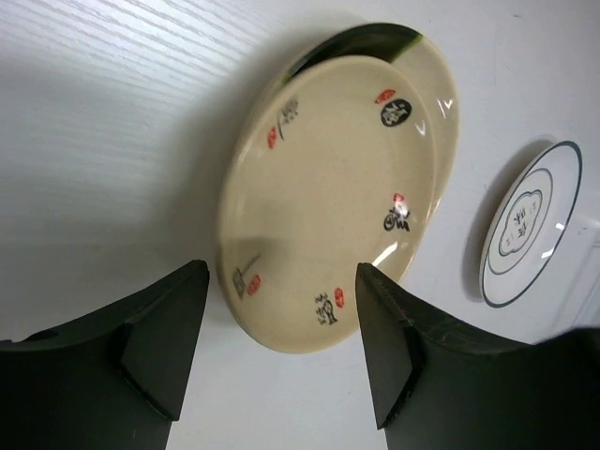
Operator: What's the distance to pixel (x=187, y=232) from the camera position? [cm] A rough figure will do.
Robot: Roughly 18 centimeters from the viewpoint.
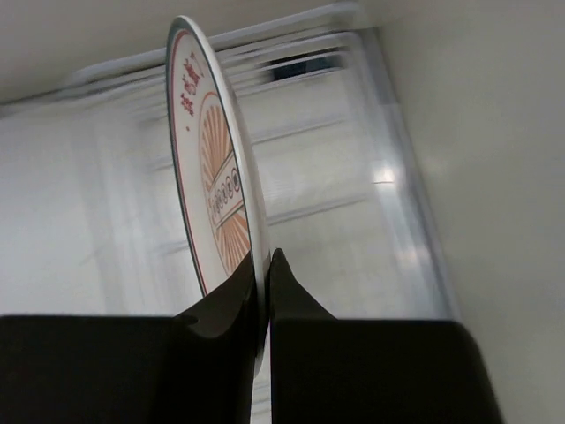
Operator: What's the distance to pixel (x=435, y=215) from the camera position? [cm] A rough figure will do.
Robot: Roughly 43 centimeters from the viewpoint.
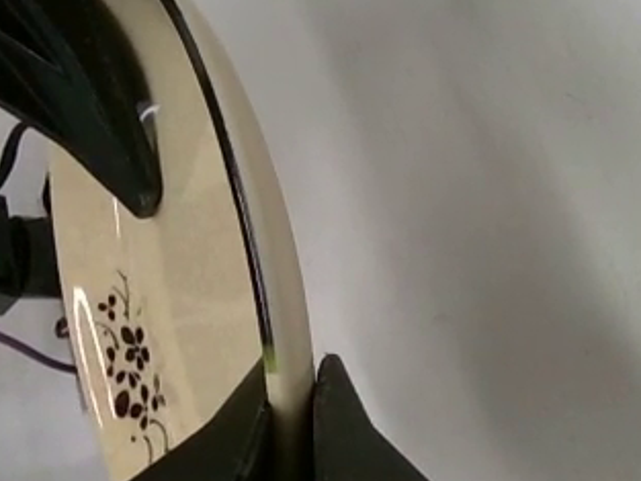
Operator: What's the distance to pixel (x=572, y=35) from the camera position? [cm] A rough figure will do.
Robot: Roughly 33 centimeters from the viewpoint.
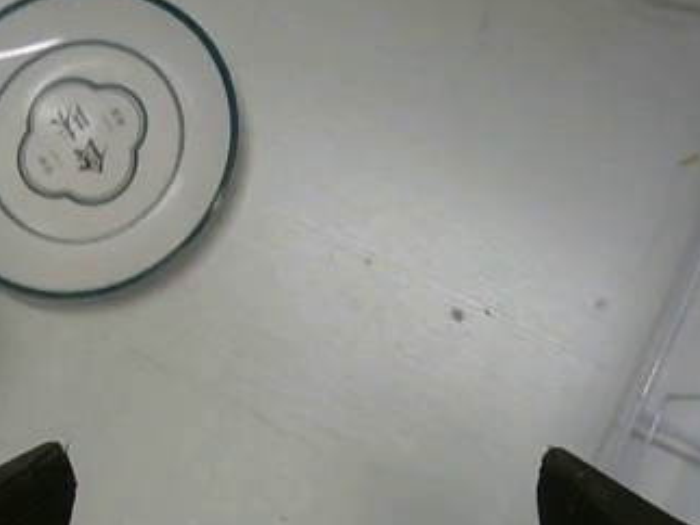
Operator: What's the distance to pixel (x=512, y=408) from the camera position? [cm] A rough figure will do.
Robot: Roughly 43 centimeters from the viewpoint.
